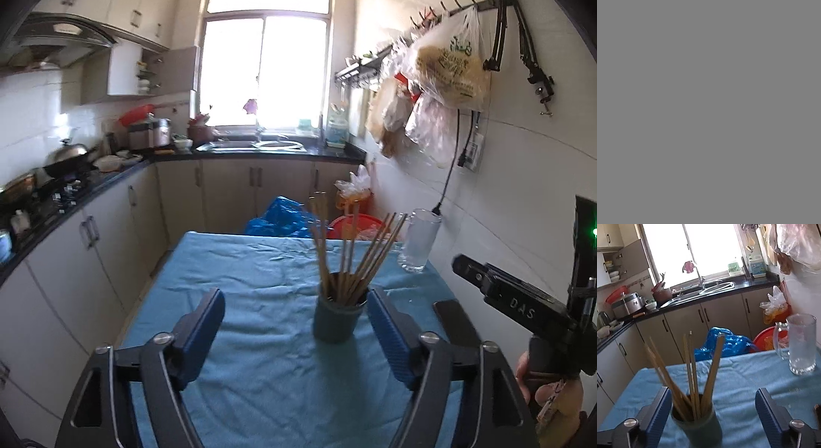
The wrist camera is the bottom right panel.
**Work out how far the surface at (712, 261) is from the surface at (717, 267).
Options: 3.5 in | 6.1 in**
3.5 in

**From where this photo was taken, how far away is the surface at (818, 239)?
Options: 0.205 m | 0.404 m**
0.404 m

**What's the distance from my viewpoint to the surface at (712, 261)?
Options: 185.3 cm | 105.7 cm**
185.3 cm

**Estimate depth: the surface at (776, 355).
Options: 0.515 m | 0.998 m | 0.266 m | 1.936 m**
0.515 m

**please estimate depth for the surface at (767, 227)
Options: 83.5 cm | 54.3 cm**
83.5 cm

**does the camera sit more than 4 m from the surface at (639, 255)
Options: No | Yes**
No

